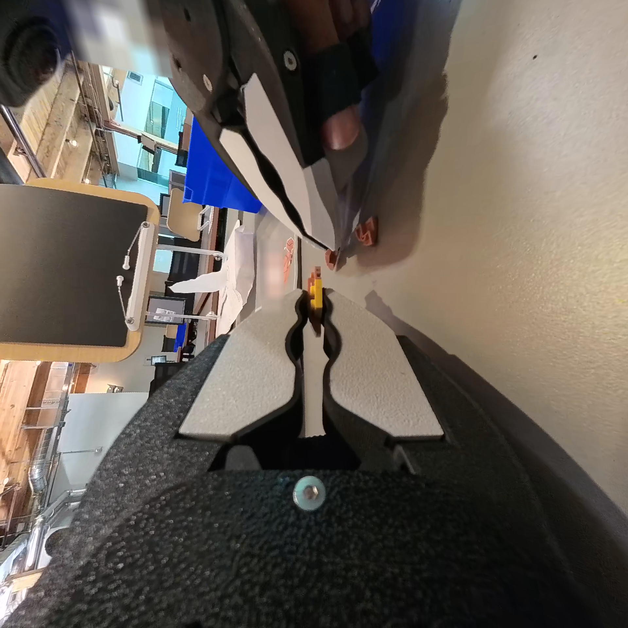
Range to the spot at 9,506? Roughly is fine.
450 centimeters
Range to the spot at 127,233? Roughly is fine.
51 centimeters
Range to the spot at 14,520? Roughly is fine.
454 centimeters
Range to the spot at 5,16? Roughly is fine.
8 centimeters
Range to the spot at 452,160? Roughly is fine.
11 centimeters
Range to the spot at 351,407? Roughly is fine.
7 centimeters
